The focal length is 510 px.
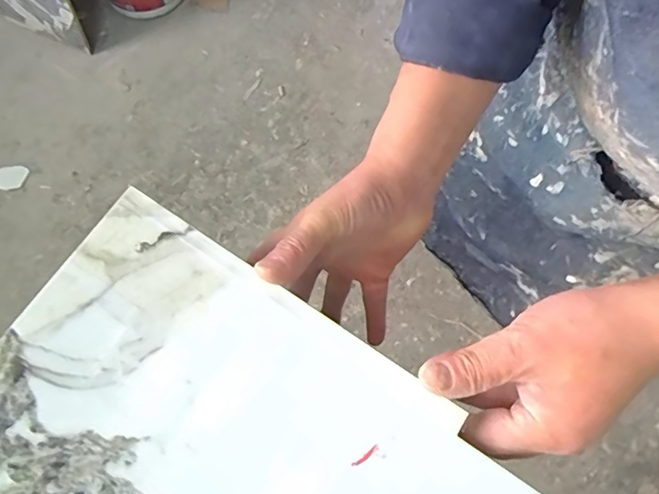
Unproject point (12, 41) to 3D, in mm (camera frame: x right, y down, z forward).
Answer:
(-884, -575, 1410)

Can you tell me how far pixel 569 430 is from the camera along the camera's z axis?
0.862 ft

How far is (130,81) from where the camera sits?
1.378m

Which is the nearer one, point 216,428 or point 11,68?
point 216,428

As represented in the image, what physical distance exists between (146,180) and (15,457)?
106.4cm

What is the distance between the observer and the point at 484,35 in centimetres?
31.6

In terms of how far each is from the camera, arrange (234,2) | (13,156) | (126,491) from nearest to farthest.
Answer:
(126,491) → (13,156) → (234,2)

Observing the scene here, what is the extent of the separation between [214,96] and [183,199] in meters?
0.316

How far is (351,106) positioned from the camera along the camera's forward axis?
133.5 cm

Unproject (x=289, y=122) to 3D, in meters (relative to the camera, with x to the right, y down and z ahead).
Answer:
(-0.105, -0.330, 1.331)

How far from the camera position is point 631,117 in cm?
27.9

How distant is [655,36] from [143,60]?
4.634ft

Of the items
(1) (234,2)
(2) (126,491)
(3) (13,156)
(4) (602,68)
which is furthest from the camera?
(1) (234,2)

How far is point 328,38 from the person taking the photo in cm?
139.9

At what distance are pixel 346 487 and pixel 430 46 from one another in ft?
0.877

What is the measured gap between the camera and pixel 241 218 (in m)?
1.257

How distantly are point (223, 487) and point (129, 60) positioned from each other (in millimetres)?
1384

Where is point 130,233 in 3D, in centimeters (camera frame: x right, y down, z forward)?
(-12.0, -0.8, 30.8)

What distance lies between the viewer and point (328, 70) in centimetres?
137.5

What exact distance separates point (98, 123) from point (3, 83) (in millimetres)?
304

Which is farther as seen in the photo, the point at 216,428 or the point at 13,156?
the point at 13,156

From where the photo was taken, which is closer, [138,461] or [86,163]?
[138,461]

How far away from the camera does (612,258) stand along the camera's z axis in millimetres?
575
